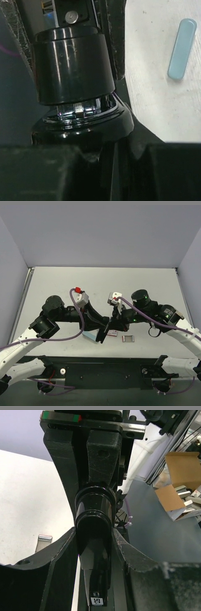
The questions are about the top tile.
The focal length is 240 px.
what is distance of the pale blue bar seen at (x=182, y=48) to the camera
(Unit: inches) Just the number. 15.3
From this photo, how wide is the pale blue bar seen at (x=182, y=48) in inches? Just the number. 1.1
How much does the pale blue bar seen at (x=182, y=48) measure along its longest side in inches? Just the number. 4.0
